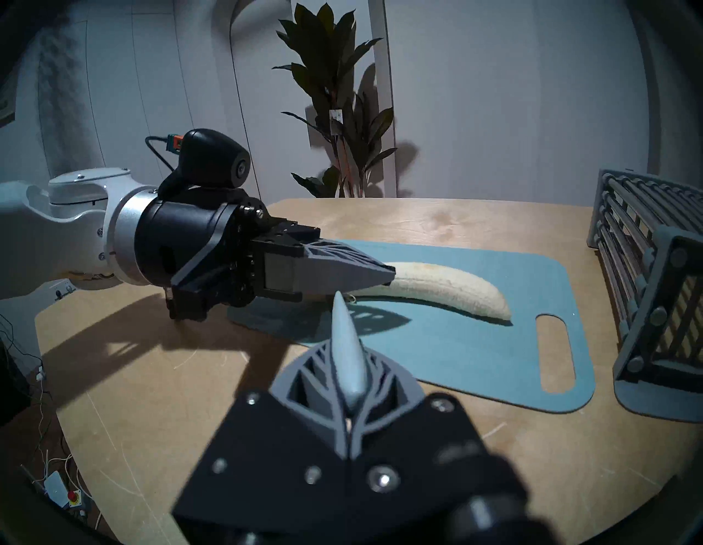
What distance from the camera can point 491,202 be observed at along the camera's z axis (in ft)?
1.485

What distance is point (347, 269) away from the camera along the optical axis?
6.66 inches

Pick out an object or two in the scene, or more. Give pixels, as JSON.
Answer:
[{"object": "pale blue-grey knife", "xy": [343, 350]}]

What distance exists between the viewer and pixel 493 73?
1154mm

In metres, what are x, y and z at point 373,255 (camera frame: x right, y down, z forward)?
(0.029, -0.021, 0.310)

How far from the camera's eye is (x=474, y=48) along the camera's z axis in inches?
44.97

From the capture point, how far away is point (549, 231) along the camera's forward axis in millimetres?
315

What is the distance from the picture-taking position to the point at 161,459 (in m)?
0.118

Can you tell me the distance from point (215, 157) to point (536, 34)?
1.650m

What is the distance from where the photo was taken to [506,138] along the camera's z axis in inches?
49.76

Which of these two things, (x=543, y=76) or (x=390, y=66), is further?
(x=390, y=66)

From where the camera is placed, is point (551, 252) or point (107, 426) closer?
point (107, 426)

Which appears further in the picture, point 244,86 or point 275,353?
point 244,86

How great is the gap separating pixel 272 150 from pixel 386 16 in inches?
48.50

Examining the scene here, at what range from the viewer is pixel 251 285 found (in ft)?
0.605

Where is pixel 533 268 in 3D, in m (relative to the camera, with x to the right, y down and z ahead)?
(0.176, -0.004, 0.238)

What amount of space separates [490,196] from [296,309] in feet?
5.062

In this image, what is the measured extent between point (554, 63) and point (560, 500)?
1518 millimetres
